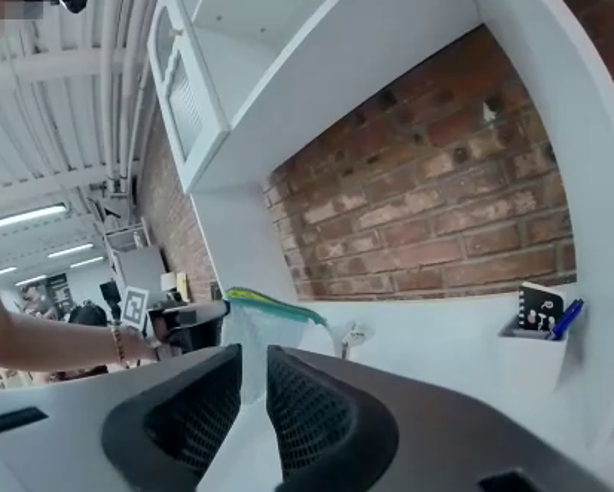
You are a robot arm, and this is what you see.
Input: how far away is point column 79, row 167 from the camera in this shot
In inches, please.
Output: 77.9 inches
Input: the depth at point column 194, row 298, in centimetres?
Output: 192.4 centimetres
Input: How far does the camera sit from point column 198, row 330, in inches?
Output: 12.8 inches
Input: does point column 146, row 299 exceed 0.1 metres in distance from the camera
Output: yes
